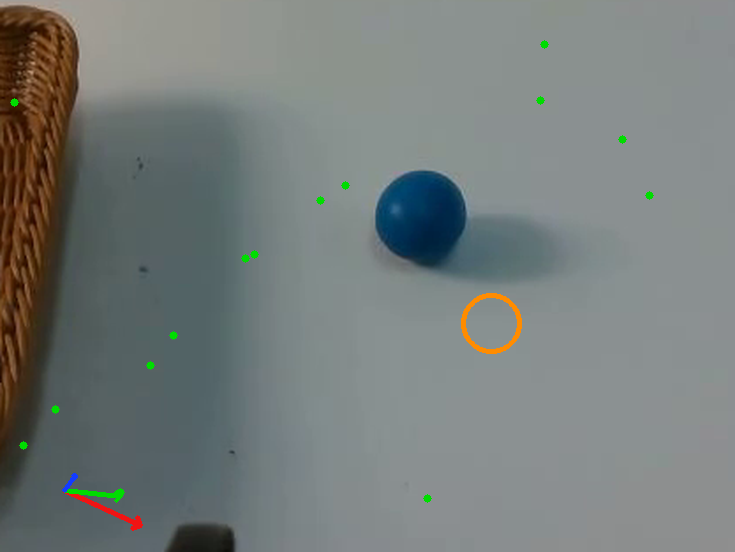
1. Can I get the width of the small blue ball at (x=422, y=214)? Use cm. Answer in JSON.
{"answer_cm": 4.2}
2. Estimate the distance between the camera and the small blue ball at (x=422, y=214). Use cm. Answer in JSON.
{"answer_cm": 48.5}
